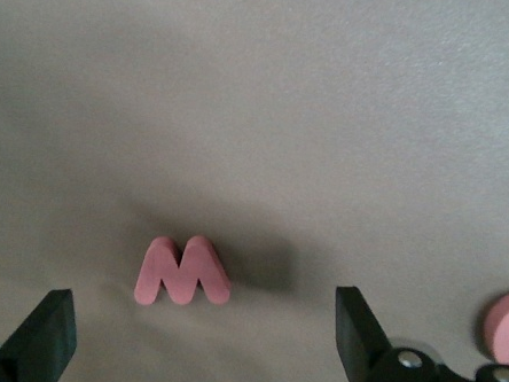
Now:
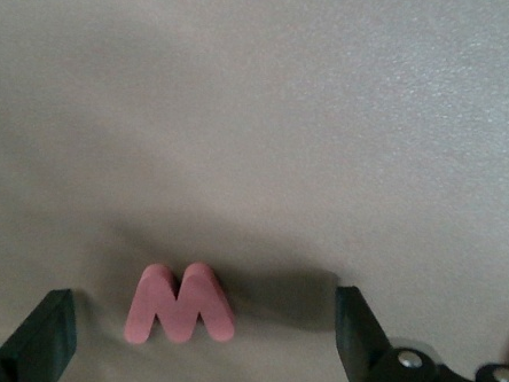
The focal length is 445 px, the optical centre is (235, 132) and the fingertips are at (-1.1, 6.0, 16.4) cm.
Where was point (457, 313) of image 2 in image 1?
[431, 284]
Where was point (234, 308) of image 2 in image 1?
[230, 274]
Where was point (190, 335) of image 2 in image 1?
[191, 298]
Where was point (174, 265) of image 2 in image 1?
[177, 237]
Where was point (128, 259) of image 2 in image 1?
[137, 231]
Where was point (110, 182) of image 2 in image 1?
[121, 166]
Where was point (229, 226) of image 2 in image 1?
[226, 204]
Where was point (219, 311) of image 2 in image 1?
[216, 278]
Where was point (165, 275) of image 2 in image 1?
[169, 246]
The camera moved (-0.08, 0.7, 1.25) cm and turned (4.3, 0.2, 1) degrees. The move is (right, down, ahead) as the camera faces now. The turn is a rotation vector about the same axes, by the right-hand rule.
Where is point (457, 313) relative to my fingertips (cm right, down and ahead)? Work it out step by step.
Same point in image 1: (431, 284)
Lens distortion: small
With the camera's turn undone = (431, 284) rotated by (-4.3, -0.2, -1) degrees = (438, 318)
Shift in x = 438 − 457 = -19 px
Pixels from centre = 438 − 235 = 203 px
Depth = (focal length × move right − pixels from centre × move ahead) ÷ shift = (445 × (-0.08) − 203 × 1.25) ÷ (-19) = (-35.6 − 253.75) ÷ (-19) = -289.35 ÷ (-19) = 15.2 cm
Right of the camera = (x − centre x) × depth ÷ focal length = (457 − 235) × 15.2 ÷ 445 = 7.6 cm
Down from the camera = (y − centre y) × depth ÷ focal length = (313 − 132) × 15.2 ÷ 445 = 6.2 cm
Offset = (right, down, depth) − fingertips = (7.6, 6.2, 15.2) − (-1.1, 6.0, 16.4) = (8.7, 0.2, -1.2) cm
Is that point where the fingertips would close? no
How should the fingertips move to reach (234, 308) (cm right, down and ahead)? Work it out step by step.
Same point in image 1: (230, 274)
Lens distortion: small
With the camera's turn undone = (230, 274) rotated by (-4.3, -0.2, -1) degrees = (231, 312)
Shift in y = 312 − 308 = 4 px, too small to triangulate
Estimated depth ≈ 15.2 cm
Right of the camera = (x − centre x) × depth ÷ focal length = (234 − 235) × 15.2 ÷ 445 = 0.0 cm
Down from the camera = (y − centre y) × depth ÷ focal length = (308 − 132) × 15.2 ÷ 445 = 6.0 cm
Offset = (right, down, depth) − fingertips = (0.0, 6.0, 15.2) − (-1.1, 6.0, 16.4) = (1.1, 0.0, -1.2) cm
Is that point where the fingertips would close? yes
